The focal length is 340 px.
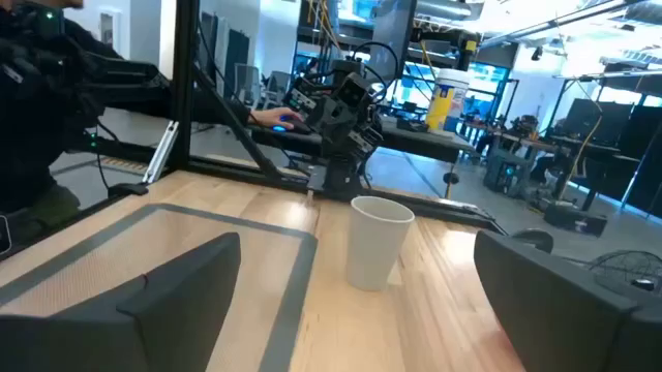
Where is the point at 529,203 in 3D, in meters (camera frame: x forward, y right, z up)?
(4.073, 2.433, -0.178)

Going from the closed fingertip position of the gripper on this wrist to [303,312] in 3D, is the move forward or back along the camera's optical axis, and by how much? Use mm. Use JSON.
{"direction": "forward", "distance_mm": 272}

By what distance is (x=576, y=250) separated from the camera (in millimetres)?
2904

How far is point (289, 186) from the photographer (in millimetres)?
756

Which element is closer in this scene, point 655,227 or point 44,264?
point 44,264

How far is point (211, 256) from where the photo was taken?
86mm

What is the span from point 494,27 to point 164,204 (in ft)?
16.41

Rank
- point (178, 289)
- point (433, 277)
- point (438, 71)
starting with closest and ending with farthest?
point (178, 289), point (433, 277), point (438, 71)

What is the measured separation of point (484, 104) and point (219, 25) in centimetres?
387.8

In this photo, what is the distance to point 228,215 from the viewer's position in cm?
58.1

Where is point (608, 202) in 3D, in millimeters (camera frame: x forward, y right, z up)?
(4050, 3397, -165)

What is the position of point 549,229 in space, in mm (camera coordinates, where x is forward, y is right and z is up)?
(3344, 2208, -415)

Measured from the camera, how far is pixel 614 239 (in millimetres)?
3394

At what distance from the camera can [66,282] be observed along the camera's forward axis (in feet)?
1.16

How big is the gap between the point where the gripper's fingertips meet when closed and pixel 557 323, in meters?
0.06

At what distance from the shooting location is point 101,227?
1.535ft

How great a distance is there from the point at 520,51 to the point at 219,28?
413.9cm

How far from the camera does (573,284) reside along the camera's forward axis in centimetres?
6.9

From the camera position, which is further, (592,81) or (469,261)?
(592,81)

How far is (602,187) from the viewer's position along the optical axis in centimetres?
402.7

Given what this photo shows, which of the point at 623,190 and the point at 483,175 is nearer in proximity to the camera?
the point at 623,190

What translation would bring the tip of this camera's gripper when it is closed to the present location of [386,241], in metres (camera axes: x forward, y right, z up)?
(0.298, 0.059, -0.045)

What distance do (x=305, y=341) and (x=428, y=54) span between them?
47.79 inches

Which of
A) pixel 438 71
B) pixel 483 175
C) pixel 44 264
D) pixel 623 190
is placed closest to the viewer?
pixel 44 264

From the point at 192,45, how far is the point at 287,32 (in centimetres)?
464.9

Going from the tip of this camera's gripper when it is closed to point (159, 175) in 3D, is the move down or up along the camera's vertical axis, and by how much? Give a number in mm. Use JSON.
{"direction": "up", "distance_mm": 45}

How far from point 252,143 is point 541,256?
702 millimetres
